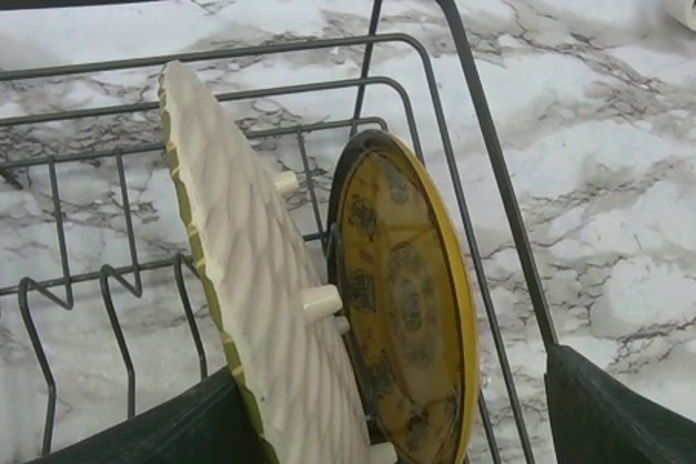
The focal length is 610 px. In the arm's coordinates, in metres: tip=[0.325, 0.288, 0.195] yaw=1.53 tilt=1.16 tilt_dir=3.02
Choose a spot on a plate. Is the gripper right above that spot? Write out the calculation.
Plate: pixel (271, 309)
Going straight down, the gripper lands at: (362, 412)
Gap right in the picture: about -0.032 m
Gap up in the picture: about 0.007 m
Picture right, in the arm's axes = (cos(yaw), sin(yaw)) = (cos(1.53), sin(1.53)) = (0.041, 0.999)
Picture up, in the arm's axes = (-sin(yaw), cos(yaw)) = (-0.999, 0.041)
Move = gap right * picture right + gap up * picture up = -0.032 * (0.041, 0.999) + 0.007 * (-0.999, 0.041) = (-0.008, -0.032) m
New position = tip + move = (0.325, 0.288) + (-0.008, -0.032) = (0.317, 0.256) m
Length of the move = sqrt((-0.008)^2 + (-0.032)^2) = 0.033 m
Lined up (within 0.02 m)? 0.033 >= 0.02, so no
